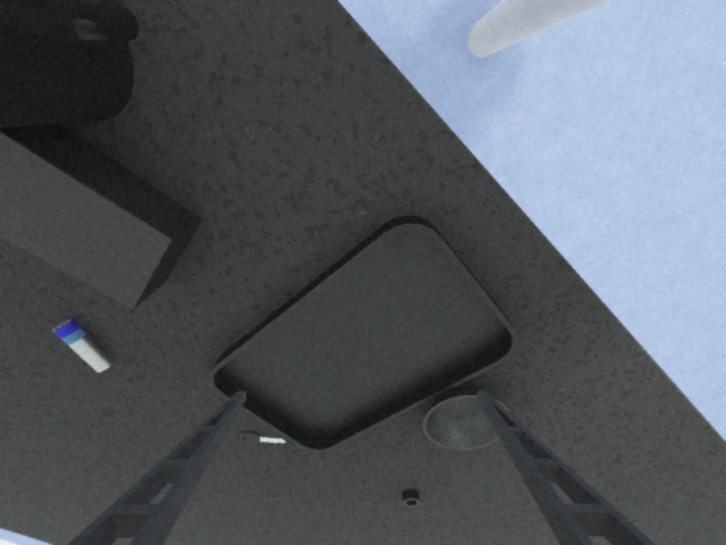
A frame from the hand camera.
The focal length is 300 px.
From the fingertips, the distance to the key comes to 24.0cm.
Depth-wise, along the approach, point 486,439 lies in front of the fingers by 11.4cm.
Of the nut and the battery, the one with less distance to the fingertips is the battery.
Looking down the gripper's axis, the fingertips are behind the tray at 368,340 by 10.4cm.
